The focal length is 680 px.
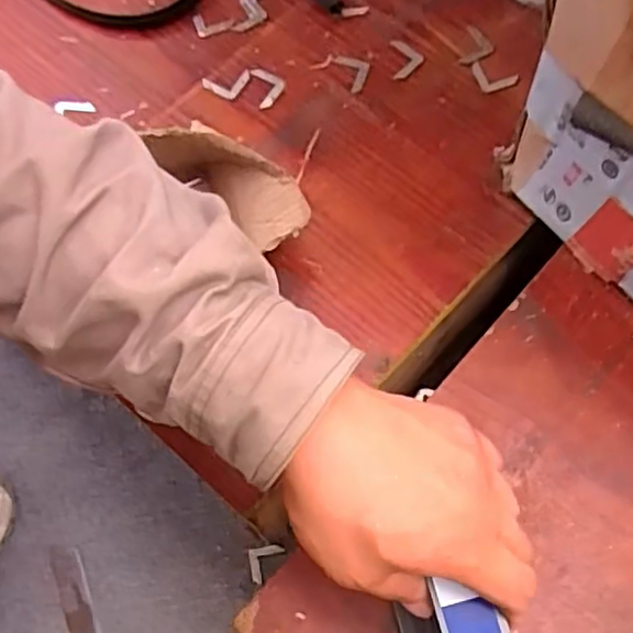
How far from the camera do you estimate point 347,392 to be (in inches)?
11.22

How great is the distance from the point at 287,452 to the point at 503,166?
1.105ft

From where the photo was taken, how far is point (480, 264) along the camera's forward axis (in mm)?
507

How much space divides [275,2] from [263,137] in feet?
0.444

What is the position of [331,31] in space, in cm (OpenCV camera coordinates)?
(1.5, -22.3, 60.8)

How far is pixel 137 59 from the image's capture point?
61.3 centimetres

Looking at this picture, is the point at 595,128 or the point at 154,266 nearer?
the point at 154,266

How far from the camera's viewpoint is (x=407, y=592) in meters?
0.309

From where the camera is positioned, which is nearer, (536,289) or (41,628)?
(536,289)

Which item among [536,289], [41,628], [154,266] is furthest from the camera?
[41,628]

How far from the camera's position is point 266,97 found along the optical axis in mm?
576

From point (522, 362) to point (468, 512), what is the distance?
0.205 meters

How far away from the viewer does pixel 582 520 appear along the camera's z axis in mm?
423

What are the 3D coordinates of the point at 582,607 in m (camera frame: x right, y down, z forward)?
(0.169, 0.183, 0.397)

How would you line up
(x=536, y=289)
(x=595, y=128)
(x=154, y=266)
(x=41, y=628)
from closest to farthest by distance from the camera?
(x=154, y=266) → (x=595, y=128) → (x=536, y=289) → (x=41, y=628)

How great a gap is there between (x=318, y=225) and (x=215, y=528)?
0.901ft

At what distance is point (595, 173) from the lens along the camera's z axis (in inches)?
17.55

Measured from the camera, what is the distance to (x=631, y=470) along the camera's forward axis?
43.4 centimetres

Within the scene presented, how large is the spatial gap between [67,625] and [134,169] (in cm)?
43.8

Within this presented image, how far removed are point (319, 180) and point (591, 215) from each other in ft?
0.653

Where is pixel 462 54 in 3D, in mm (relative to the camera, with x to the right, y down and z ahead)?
(118, -201, 588)

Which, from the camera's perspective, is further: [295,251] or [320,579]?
[295,251]

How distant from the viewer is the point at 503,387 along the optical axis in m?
0.459
